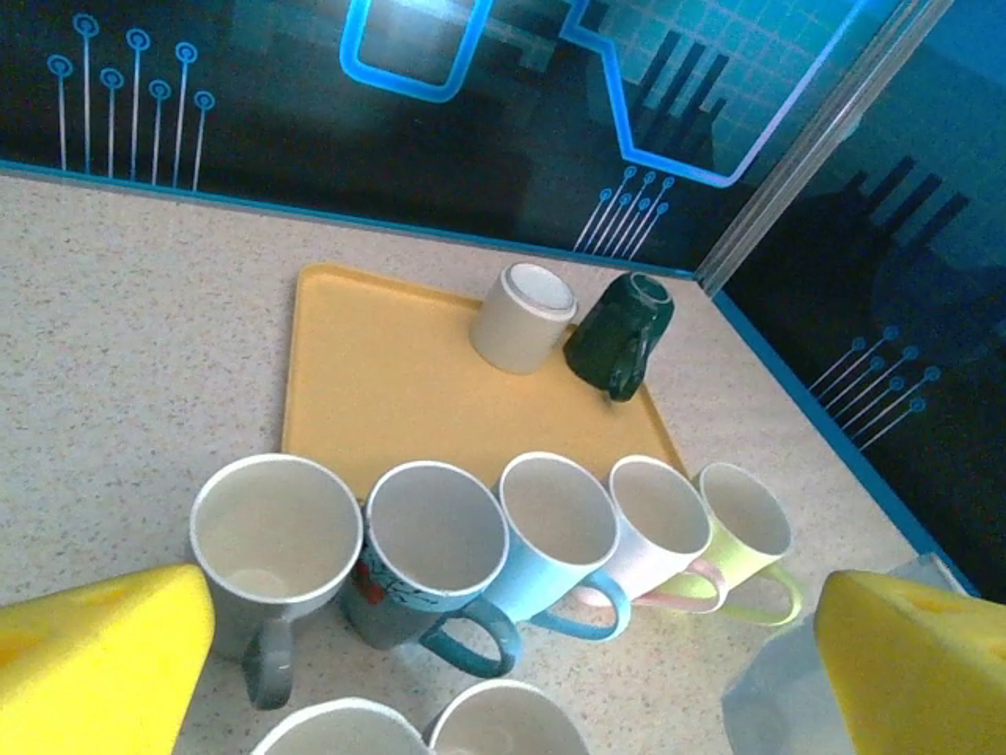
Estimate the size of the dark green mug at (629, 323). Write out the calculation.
True size ≈ 12.4 cm
Edge pixels: (590, 382), (657, 282)
Size in pixels = √((657 - 590)² + (382 - 282)²) = 120 px
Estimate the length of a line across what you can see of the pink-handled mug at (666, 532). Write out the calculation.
True size ≈ 10.0 cm
Edge pixels: (665, 605), (668, 465)
Size in pixels = √((668 - 665)² + (605 - 465)²) = 140 px
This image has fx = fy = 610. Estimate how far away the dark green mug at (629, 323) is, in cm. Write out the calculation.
Distance = focal length × true size / size in pixels = 610 × 12.4 / 120 = 63.0 cm
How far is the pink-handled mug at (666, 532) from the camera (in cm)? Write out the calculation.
Distance = focal length × true size / size in pixels = 610 × 10.0 / 140 = 43.6 cm
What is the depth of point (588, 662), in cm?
42.6
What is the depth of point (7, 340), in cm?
41.1
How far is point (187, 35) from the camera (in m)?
0.527
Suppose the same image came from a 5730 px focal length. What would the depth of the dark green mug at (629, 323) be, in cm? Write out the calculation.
Distance = focal length × true size / size in pixels = 5730 × 12.4 / 120 = 592.1 cm
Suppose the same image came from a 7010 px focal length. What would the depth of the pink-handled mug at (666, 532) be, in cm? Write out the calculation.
Distance = focal length × true size / size in pixels = 7010 × 10.0 / 140 = 500.7 cm
